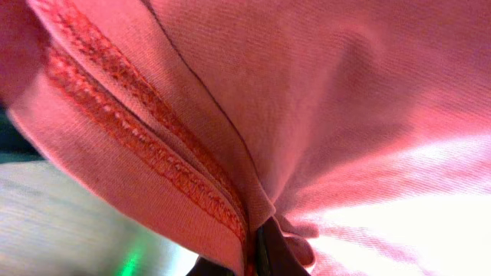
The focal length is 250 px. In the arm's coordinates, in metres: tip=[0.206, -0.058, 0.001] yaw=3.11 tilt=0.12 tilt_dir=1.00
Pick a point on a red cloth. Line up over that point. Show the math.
Red cloth: at (232, 113)
Going straight down, the gripper lands at: (247, 197)
Gap right in the picture ≈ -0.005 m
Gap up in the picture ≈ 0.040 m
Picture right, in the arm's axes = (cos(yaw), sin(yaw)) = (cos(3.11), sin(3.11)) = (-1.000, 0.032)
Picture up, in the arm's axes = (-sin(yaw), cos(yaw)) = (-0.032, -1.000)
Move = gap right × picture right + gap up × picture up = -0.005 × (-1.000, 0.032) + 0.040 × (-0.032, -1.000) = (0.004, -0.040) m
New position = tip + move = (0.206, -0.058) + (0.004, -0.040) = (0.210, -0.098) m
Length of the move = √(0.004² + (-0.040)²) = 0.040 m
Lined up to begin with (within 0.02 m)? 0.040 ≥ 0.02, so no
